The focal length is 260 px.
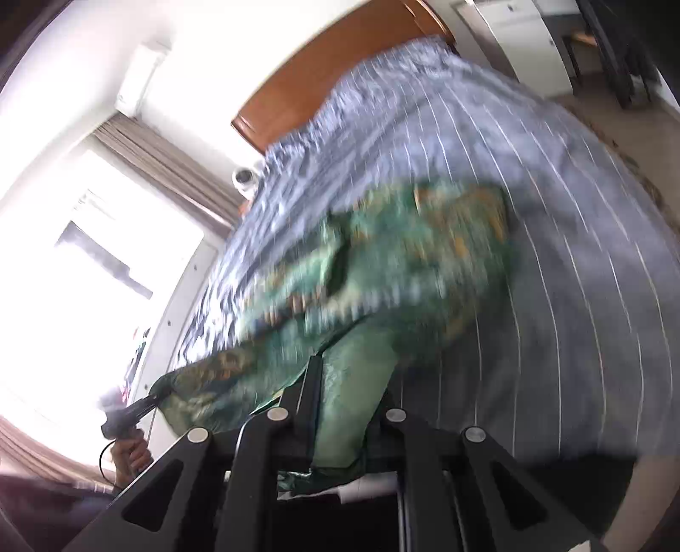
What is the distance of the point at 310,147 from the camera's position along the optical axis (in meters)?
1.35

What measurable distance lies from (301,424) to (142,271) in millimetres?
3258

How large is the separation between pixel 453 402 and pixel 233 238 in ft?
4.26

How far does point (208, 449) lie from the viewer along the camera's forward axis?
6.0 cm

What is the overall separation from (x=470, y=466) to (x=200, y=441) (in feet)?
0.26

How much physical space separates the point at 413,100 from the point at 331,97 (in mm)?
830

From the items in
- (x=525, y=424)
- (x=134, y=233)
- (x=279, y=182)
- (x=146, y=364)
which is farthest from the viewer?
(x=134, y=233)

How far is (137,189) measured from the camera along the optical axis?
1.91 m

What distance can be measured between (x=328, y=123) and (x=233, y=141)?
1.22 metres

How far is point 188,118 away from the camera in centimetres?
179.7

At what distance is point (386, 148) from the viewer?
25.88 inches

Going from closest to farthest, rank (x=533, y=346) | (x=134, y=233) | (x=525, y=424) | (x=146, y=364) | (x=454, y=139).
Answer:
(x=525, y=424) < (x=533, y=346) < (x=454, y=139) < (x=146, y=364) < (x=134, y=233)

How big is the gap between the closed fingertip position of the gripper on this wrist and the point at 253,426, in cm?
6.4

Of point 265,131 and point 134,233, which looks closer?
point 265,131

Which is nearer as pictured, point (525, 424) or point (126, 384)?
point (525, 424)

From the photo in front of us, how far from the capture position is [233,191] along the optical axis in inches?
100.09

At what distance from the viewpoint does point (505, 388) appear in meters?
0.20

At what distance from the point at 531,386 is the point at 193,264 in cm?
264.6

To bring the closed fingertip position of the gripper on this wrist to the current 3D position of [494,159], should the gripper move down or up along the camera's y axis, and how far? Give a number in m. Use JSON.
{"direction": "up", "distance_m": 0.263}

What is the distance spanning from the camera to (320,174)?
0.92 m

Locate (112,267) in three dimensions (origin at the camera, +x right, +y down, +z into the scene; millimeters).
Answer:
(-2546, -304, 2192)

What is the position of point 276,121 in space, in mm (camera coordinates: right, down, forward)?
(-458, -1358, 1700)

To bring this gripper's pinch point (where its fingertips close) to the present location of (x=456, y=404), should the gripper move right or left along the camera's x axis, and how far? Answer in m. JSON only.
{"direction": "right", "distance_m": 0.119}

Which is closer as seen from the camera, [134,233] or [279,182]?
[279,182]

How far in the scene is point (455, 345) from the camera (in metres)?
0.26

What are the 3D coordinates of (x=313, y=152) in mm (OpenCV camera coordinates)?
(-111, -757, 1254)

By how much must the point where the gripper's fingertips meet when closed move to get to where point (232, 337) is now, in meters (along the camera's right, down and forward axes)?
(-0.282, 0.085, 0.547)
